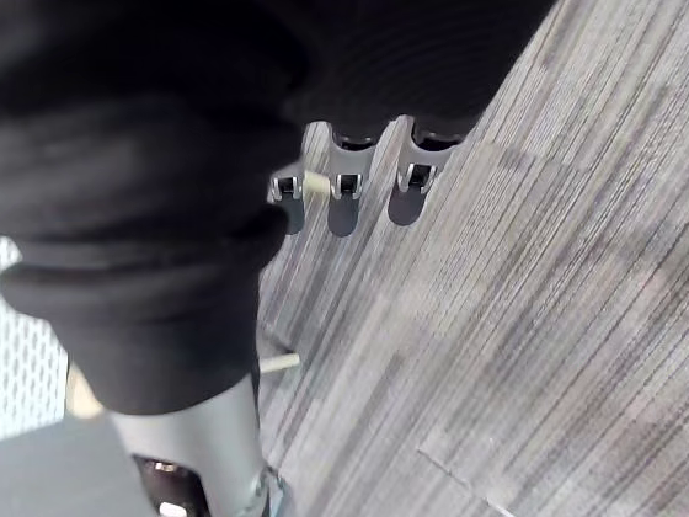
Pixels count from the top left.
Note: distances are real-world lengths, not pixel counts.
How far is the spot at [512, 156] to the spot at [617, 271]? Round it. 8 in.
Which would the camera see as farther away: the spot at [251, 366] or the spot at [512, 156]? The spot at [512, 156].
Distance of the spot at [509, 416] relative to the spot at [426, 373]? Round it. 5 in.
